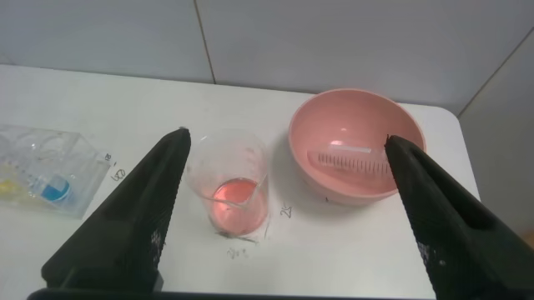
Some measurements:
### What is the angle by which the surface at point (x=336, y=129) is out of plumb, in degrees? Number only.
48

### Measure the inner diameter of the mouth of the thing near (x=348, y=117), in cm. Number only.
14.2

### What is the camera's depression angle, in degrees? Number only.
56

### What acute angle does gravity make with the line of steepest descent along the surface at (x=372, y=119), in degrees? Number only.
33

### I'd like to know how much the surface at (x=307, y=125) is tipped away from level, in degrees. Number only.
61

